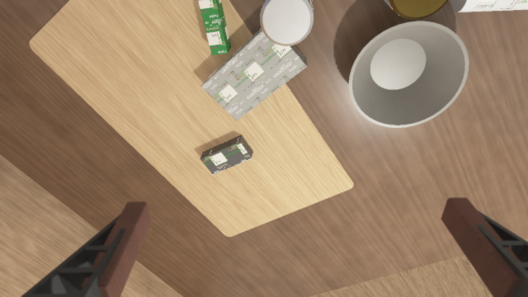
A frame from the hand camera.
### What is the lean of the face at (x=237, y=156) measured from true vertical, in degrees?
90

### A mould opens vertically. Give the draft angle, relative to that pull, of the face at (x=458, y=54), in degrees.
31

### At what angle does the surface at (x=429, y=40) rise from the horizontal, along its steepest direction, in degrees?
58

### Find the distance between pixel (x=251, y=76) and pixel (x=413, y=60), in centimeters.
26

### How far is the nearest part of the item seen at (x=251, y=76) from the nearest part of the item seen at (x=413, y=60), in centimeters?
7

